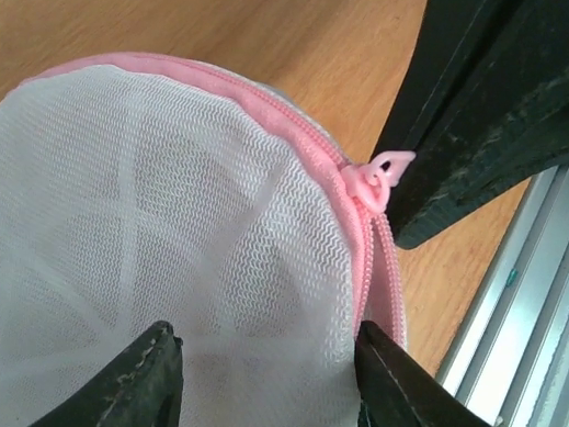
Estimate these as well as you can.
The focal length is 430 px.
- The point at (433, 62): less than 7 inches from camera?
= Yes.
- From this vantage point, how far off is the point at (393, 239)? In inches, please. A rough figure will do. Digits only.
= 4
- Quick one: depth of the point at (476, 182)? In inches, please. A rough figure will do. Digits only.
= 4
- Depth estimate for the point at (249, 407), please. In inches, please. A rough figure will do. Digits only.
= 4
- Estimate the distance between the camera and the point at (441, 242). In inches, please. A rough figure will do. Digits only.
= 12
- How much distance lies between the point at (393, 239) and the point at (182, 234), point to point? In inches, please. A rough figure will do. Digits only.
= 2
